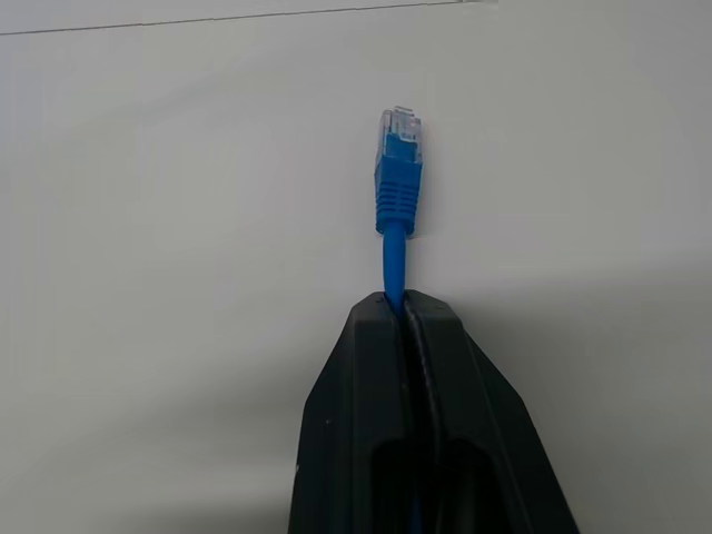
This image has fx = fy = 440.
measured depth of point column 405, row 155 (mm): 111
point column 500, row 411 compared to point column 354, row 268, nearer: point column 500, row 411
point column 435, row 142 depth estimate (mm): 123
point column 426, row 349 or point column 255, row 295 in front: point column 426, row 349
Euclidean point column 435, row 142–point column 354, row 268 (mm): 43
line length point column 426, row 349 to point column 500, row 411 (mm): 14
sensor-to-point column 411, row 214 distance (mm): 104
